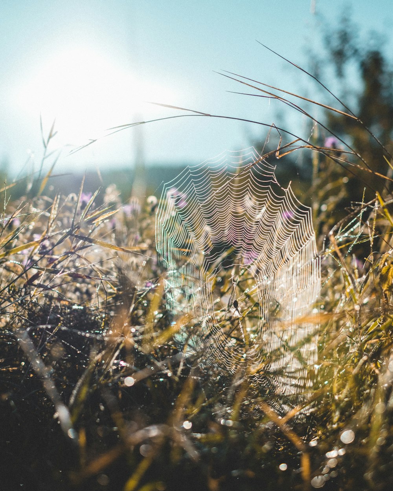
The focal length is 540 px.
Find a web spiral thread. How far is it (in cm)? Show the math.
Location: (242, 275)
Edge pixels: (210, 159), (281, 413)
Apparent span = √((281 − 210)² + (413 − 159)²) = 264 px
Actual span ≈ 31.0 cm
Depth = focal length × actual span ÷ apparent span = 540 × 31.0 ÷ 264 = 63.4 cm
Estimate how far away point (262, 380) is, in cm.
55.9
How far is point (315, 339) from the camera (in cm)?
55.3
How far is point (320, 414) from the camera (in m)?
0.477
